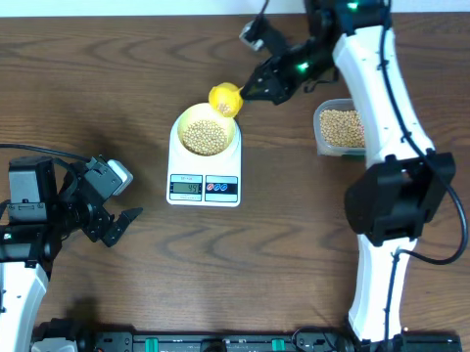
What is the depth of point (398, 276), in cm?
60.5
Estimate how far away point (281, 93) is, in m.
0.702
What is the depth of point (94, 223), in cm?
69.2
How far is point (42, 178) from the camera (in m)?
0.597
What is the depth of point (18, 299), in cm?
49.3
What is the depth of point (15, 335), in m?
0.470
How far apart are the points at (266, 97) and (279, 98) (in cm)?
5.4
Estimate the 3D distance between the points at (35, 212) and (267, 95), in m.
0.421
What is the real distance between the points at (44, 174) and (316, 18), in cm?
42.0
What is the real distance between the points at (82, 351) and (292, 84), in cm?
53.6
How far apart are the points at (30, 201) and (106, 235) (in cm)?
16.5
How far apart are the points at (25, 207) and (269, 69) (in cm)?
41.2
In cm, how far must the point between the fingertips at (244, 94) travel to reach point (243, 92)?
0.8
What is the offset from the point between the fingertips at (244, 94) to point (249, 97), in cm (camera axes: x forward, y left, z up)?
-0.9, -0.7, -0.7
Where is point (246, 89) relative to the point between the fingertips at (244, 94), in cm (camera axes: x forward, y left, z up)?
-1.5, -0.1, 0.6
